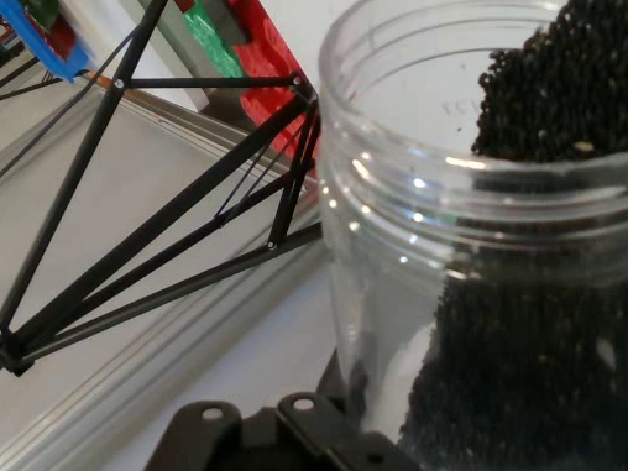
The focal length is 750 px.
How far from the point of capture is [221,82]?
82.8 cm

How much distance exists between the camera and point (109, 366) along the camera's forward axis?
1.009 m

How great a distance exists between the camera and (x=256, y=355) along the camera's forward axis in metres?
0.978

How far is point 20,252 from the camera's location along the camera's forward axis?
193.8 centimetres

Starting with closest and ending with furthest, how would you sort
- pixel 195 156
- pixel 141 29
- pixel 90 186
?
pixel 141 29
pixel 195 156
pixel 90 186

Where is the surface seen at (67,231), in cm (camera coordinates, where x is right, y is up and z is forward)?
(-60.2, 0.9, 184.0)

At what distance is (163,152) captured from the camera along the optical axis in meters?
1.849

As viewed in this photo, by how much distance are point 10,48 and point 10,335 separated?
3.075 meters

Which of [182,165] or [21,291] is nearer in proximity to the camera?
[21,291]

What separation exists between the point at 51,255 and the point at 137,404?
89.1 cm

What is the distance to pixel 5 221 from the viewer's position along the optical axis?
2.219 metres

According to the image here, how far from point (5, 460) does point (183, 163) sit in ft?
2.869

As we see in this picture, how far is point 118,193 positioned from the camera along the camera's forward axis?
183.0 centimetres

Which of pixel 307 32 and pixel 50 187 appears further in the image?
pixel 50 187

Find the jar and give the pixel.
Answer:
(514, 223)

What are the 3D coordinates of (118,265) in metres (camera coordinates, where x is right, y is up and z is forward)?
(-0.210, -0.032, 0.803)

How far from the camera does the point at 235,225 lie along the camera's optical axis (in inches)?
47.21

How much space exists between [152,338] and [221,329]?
3.67 inches
